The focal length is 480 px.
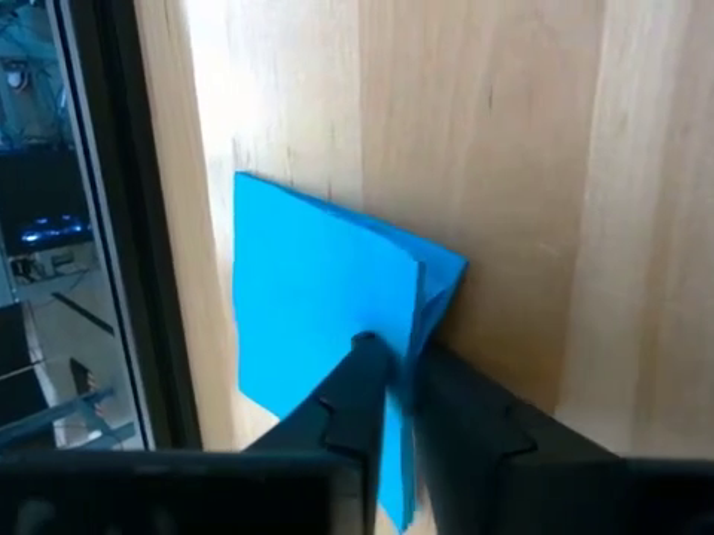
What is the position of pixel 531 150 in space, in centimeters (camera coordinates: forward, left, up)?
(7.2, -2.6, 1.7)

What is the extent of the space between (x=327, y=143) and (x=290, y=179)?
0.047ft

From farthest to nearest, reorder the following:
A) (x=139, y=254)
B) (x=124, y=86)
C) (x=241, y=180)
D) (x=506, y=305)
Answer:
(x=139, y=254)
(x=124, y=86)
(x=241, y=180)
(x=506, y=305)

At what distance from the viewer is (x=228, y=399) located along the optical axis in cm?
16.9

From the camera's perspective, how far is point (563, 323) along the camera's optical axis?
7.6cm

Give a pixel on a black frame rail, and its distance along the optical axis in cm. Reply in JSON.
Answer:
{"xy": [137, 223], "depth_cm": 17.0}

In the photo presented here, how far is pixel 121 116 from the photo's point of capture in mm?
157

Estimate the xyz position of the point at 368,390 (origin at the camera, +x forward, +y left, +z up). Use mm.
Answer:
(75, -2, -19)

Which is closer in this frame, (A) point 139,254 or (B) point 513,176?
(B) point 513,176

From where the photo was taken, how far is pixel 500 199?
77 mm

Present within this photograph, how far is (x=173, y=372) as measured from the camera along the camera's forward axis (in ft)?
0.618

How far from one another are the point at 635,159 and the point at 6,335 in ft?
9.648

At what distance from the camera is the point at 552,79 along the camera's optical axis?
67 mm

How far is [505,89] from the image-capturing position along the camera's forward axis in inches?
2.84

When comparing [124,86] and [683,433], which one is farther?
[124,86]

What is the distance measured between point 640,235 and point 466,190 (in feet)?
0.088

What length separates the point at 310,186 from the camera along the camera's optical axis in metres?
0.106

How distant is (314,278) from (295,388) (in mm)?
32
